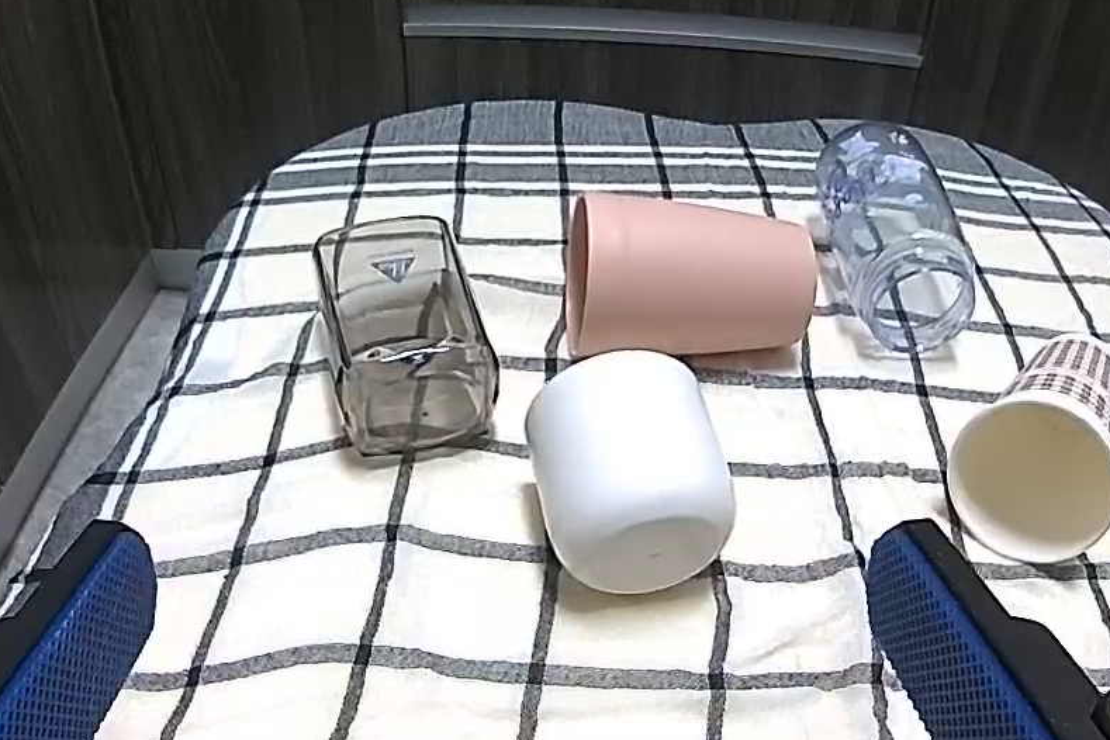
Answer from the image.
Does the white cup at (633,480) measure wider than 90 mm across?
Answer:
no
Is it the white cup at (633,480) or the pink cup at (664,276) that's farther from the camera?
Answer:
the pink cup
